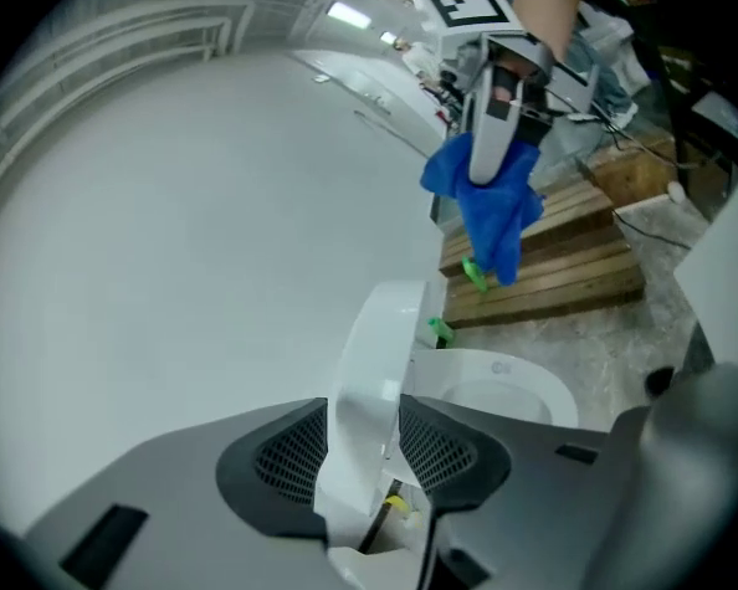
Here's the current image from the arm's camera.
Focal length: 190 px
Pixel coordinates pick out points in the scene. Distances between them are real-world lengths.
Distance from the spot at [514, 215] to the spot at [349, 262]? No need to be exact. About 0.72 meters
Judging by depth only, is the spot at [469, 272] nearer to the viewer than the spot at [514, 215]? No
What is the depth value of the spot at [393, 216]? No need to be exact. About 1.07 meters
